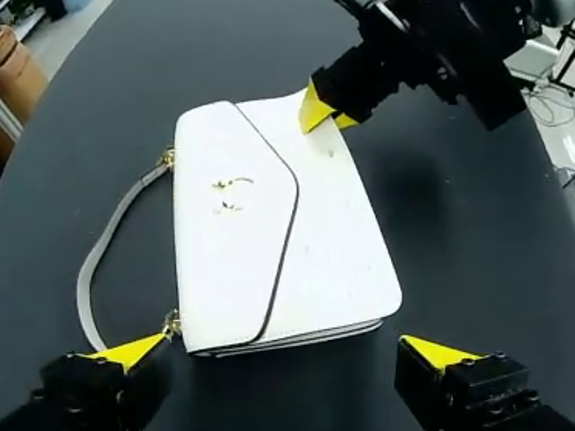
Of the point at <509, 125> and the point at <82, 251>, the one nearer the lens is the point at <82, 251>.
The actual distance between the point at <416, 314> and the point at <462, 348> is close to 4.8 centimetres.
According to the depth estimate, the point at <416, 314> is 22.5 centimetres from the camera.
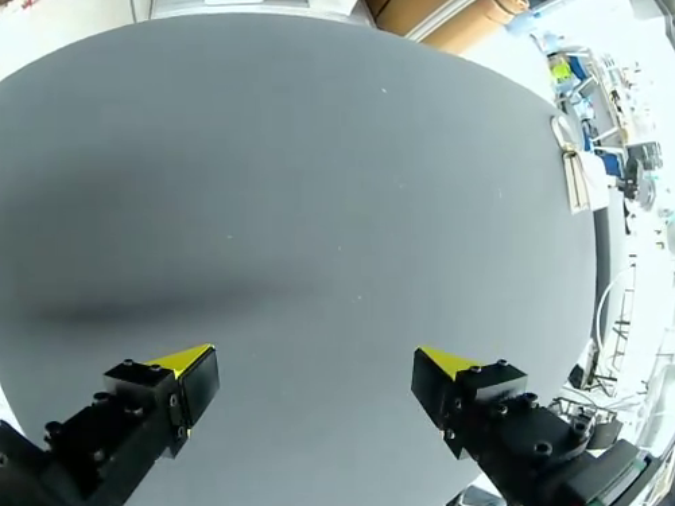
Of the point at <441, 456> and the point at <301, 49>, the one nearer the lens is the point at <301, 49>.
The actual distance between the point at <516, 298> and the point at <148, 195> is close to 43.3 centimetres.
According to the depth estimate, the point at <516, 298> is 34.1 centimetres from the camera.
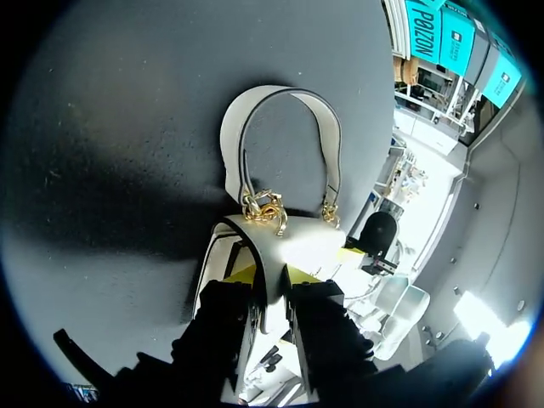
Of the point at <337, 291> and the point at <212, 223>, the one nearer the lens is the point at <337, 291>.
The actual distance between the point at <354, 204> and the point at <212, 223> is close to 43.8 centimetres.
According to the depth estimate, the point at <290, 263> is 11.3 centimetres from the camera.
